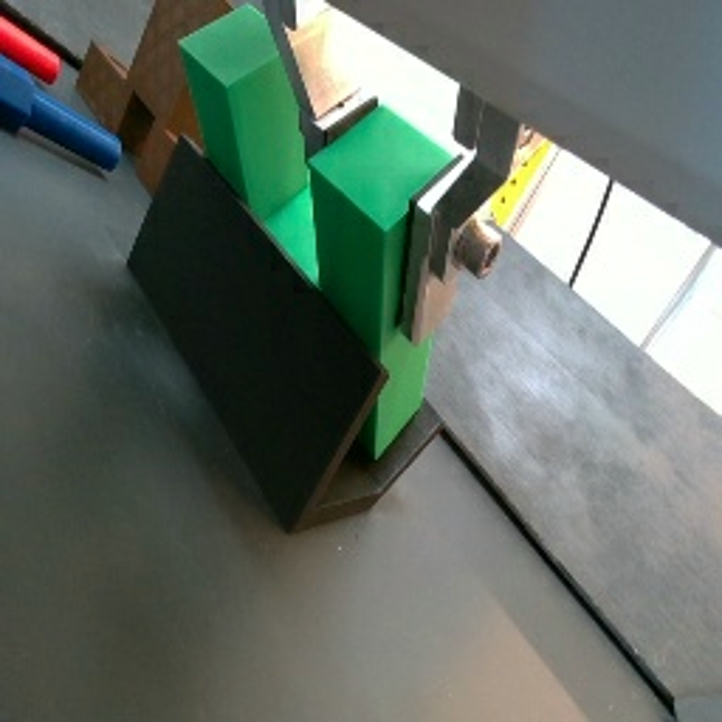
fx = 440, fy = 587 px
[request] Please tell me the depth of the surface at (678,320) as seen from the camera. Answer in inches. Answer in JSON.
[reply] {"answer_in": 17.9}
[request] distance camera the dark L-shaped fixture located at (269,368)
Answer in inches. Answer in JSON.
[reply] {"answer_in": 5.8}
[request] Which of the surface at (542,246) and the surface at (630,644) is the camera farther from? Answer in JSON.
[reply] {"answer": "surface at (542,246)"}
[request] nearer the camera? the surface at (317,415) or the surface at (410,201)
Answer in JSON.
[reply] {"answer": "surface at (410,201)"}
